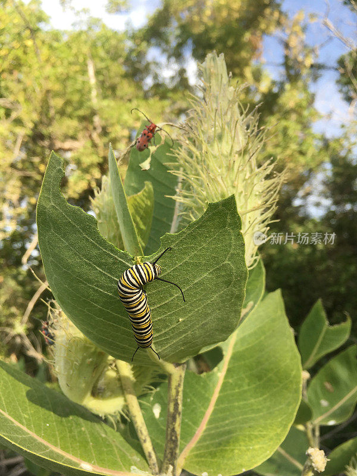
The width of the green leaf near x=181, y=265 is 8.2 cm.
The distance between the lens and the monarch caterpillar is 18.7 cm.
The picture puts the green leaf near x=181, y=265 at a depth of 19.0 cm.
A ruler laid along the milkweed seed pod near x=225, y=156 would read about 10.4 cm.
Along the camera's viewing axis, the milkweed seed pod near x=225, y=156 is 23.7 cm out.
